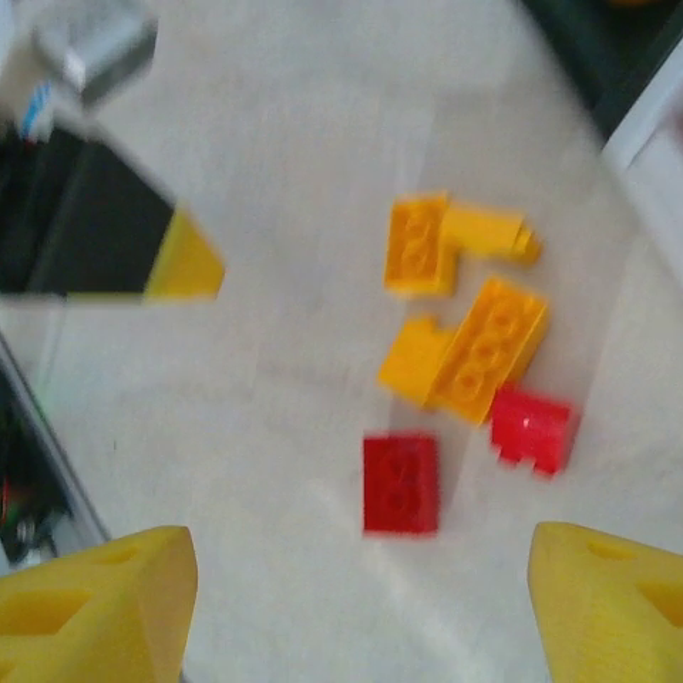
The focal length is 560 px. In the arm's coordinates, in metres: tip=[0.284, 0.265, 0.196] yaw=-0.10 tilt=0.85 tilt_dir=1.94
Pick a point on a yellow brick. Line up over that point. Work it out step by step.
Yellow brick: at (495, 342)
Where the gripper would land: (550, 517)
Error right in the picture ≈ -0.013 m
Error up in the picture ≈ 0.078 m
Picture right, in the arm's axes = (cos(yaw), sin(yaw)) = (cos(-0.10), sin(-0.10)) = (0.995, -0.100)
Picture up, in the arm's axes = (-sin(yaw), cos(yaw)) = (0.100, 0.995)
Move = error right × picture right + error up × picture up = -0.013 × (0.995, -0.100) + 0.078 × (0.100, 0.995) = (-0.005, 0.079) m
Target = tip + move = (0.284, 0.265) + (-0.005, 0.079) = (0.279, 0.344) m
Distance to move = √((-0.005)² + 0.079²) = 0.079 m
Lined up to begin with (within 0.02 m)? 0.079 ≥ 0.02, so no
